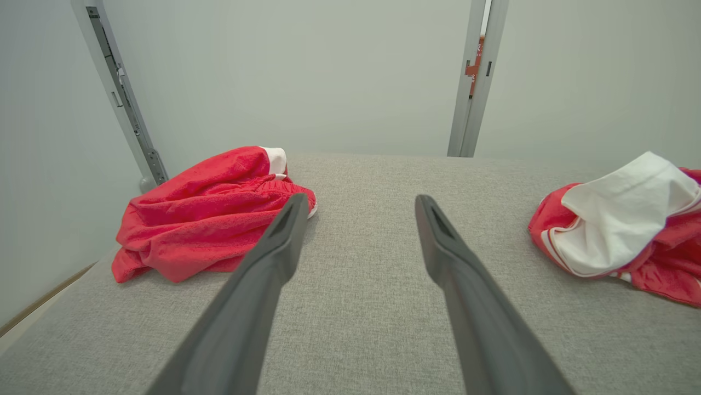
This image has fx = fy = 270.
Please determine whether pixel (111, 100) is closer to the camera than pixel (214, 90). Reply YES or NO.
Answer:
YES.
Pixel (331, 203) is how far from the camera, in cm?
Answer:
Pixel (331, 203) sits about 34.2cm away.
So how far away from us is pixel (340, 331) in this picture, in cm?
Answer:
It's about 20.6cm away.
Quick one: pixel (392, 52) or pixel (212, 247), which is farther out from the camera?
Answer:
Farther: pixel (392, 52)
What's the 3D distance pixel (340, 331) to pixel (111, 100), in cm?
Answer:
Just about 72.2cm.
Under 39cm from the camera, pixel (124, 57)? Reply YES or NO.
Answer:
NO.
